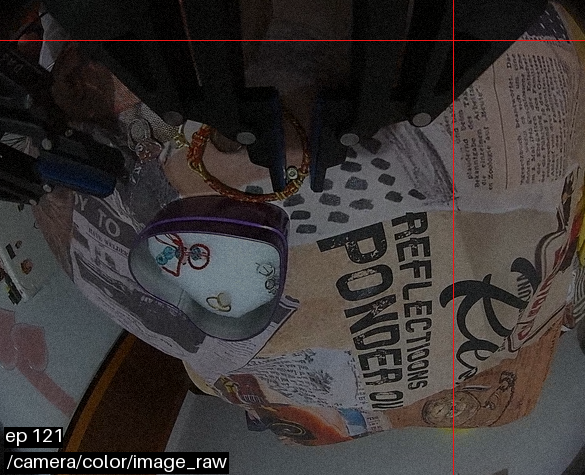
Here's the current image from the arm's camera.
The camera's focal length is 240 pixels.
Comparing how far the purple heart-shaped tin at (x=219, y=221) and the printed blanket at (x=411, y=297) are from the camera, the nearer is the purple heart-shaped tin.
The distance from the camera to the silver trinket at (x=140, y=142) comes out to 11 centimeters.
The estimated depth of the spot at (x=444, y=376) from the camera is 19 centimeters.
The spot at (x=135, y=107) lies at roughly 10 centimeters from the camera.
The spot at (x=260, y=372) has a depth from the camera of 27 centimeters.
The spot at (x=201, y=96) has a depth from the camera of 6 centimeters.
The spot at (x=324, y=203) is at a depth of 13 centimeters.
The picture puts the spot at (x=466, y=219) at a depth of 11 centimeters.
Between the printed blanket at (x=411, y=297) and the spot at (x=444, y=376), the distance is 14 centimeters.
